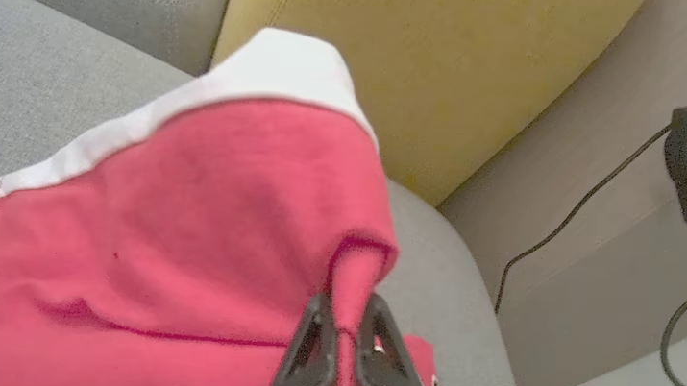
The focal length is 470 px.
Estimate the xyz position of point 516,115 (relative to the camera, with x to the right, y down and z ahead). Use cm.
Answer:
(18.1, -7.9, 51.4)

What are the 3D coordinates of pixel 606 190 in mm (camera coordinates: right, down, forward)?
(221, -2, 402)

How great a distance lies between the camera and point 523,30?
44.8 centimetres

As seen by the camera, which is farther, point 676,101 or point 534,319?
point 534,319

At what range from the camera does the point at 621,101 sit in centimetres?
41.8

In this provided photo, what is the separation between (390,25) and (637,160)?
234mm

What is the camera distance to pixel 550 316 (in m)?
0.480

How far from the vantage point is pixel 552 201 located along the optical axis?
17.36 inches

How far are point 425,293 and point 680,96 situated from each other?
24.6 centimetres

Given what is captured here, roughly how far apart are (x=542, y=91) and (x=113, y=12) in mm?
424

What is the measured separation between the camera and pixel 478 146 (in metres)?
0.544

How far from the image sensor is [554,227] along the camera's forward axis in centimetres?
43.2

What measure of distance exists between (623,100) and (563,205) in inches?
3.90

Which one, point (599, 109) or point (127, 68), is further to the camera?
point (599, 109)

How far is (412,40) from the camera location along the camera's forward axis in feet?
1.472

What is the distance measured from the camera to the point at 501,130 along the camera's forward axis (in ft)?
1.727

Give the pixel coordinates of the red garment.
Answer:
(110, 315)

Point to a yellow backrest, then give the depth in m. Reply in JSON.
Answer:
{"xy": [455, 9], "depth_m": 0.432}

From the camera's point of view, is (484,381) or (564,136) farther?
(564,136)
